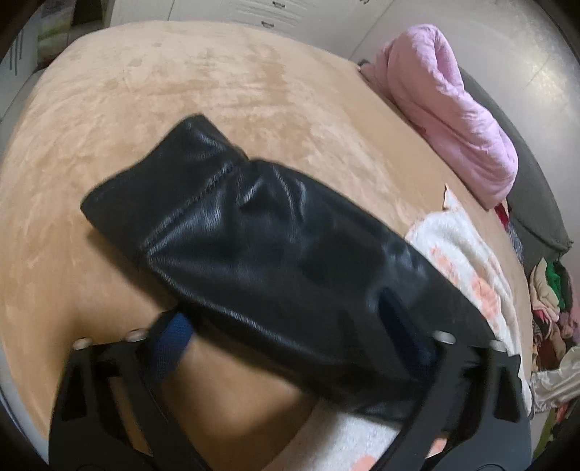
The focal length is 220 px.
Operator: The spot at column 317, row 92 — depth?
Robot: 40.3 cm from the camera.
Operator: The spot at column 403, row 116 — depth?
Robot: 69.5 cm from the camera.
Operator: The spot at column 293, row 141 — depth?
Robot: 26.4 cm from the camera.
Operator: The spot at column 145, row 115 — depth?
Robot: 17.6 cm from the camera.
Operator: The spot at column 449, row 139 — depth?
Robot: 61.0 cm from the camera.
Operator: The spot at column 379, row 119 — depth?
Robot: 50.8 cm from the camera.
